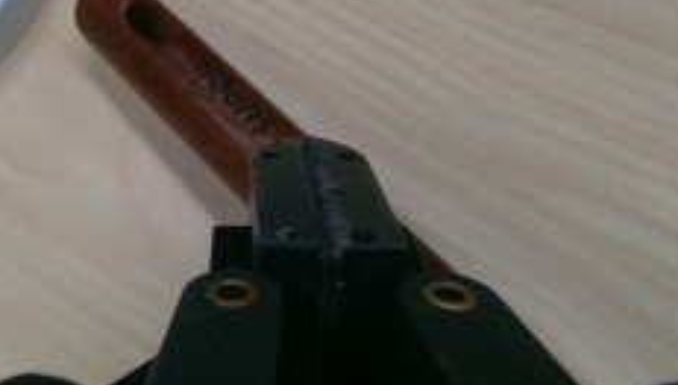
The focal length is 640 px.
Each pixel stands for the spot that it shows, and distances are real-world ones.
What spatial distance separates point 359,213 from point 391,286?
0.010 meters

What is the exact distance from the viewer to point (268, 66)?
0.151 m

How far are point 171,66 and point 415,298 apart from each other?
66 millimetres

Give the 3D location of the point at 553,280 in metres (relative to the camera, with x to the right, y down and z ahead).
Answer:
(0.042, 0.017, 0.136)

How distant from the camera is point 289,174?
9.1 centimetres

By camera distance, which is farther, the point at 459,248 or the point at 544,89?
the point at 544,89

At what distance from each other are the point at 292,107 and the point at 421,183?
0.110 ft

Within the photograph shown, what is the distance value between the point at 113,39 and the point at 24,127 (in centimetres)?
3.4

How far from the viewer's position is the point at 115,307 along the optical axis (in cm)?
12.1

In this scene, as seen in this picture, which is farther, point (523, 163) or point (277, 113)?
point (523, 163)

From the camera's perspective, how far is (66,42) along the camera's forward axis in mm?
147

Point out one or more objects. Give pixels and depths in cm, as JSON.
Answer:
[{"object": "brown wooden handle", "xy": [186, 83], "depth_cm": 11.2}]

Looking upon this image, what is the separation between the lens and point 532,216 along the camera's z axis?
0.466 feet

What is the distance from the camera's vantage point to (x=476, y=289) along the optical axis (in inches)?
3.03

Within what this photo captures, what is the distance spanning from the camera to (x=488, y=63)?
0.522 ft

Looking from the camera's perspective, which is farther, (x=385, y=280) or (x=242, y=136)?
(x=242, y=136)

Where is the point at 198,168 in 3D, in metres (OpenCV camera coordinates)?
(-0.031, -0.005, 0.136)

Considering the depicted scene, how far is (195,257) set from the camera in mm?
127
